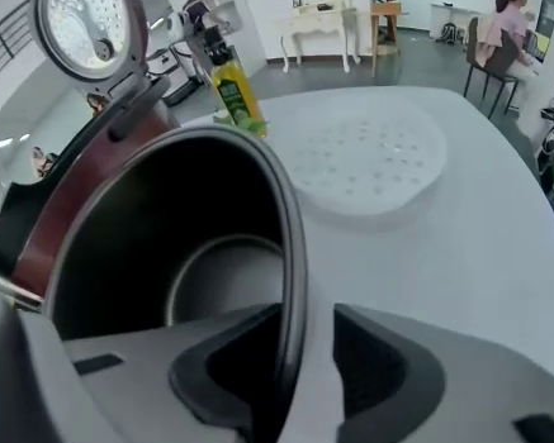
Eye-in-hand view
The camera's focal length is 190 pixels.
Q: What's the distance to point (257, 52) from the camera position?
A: About 104.1 inches.
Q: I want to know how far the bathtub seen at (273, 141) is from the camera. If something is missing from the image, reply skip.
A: skip
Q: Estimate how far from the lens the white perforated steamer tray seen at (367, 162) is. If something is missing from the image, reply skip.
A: It's about 9.4 inches away.
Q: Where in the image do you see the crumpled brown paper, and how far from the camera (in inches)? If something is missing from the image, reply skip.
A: skip
